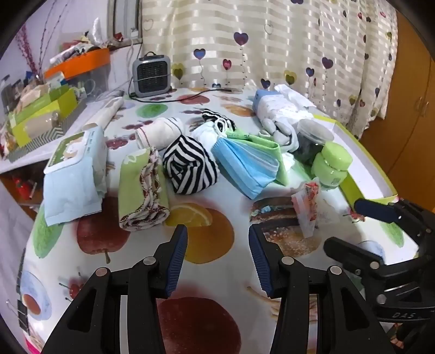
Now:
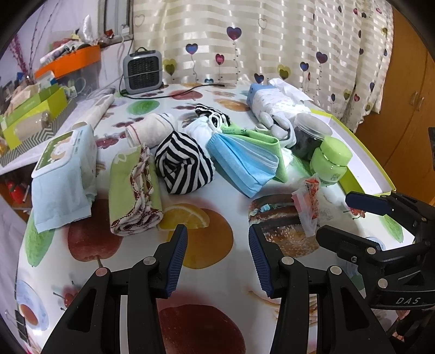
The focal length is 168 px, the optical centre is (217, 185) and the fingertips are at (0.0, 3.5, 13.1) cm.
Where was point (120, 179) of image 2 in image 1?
[130, 178]
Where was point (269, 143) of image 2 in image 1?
[270, 148]
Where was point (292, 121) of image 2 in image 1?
[295, 127]
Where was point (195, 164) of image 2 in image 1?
[201, 167]
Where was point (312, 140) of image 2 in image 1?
[314, 145]
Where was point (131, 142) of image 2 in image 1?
[141, 144]
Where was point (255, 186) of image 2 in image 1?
[256, 189]
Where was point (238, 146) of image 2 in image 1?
[241, 150]
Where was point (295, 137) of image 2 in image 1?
[298, 143]
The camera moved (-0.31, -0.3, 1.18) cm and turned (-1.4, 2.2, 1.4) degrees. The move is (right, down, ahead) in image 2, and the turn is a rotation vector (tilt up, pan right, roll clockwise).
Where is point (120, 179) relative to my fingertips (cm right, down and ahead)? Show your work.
In image 1: (130, 178)
Lens distortion: too large to triangulate
Estimated depth ≈ 15.4 cm
Right of the camera ≈ -10.1 cm
Down from the camera ≈ -0.6 cm
Offset = (right, down, depth) − fingertips = (-10.1, -0.6, 15.4) − (0.0, 3.5, 13.1) = (-10.1, -4.1, 2.3) cm
Would closing now pinch that exact spot? no
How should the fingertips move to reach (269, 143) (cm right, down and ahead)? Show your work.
In image 1: (270, 148)
Lens distortion: small
Corrected for the turn = (270, 148) rotated by (1.4, -2.2, -1.4) degrees = (262, 143)
Disparity in x = 262 − 269 = -7 px, too small to triangulate
Estimated depth ≈ 16.1 cm
Right of the camera ≈ 5.3 cm
Down from the camera ≈ -4.2 cm
Offset = (right, down, depth) − fingertips = (5.3, -4.2, 16.1) − (0.0, 3.5, 13.1) = (5.3, -7.7, 3.0) cm
Would closing now pinch that exact spot? no
